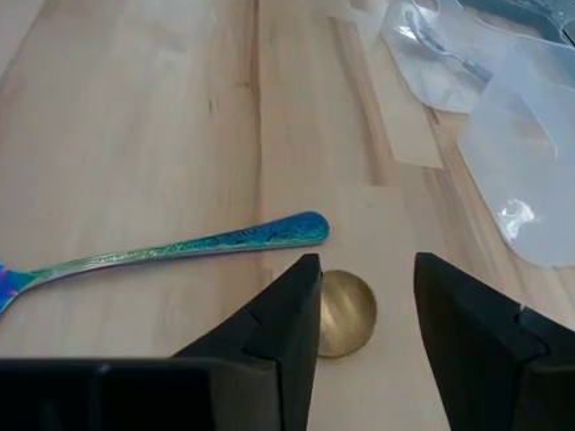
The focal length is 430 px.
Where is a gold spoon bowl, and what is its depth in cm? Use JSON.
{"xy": [345, 312], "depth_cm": 19.4}
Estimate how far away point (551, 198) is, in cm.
26.0
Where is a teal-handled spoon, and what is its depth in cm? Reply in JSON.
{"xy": [230, 240], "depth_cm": 21.1}
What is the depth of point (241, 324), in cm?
6.8
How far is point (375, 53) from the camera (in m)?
0.38
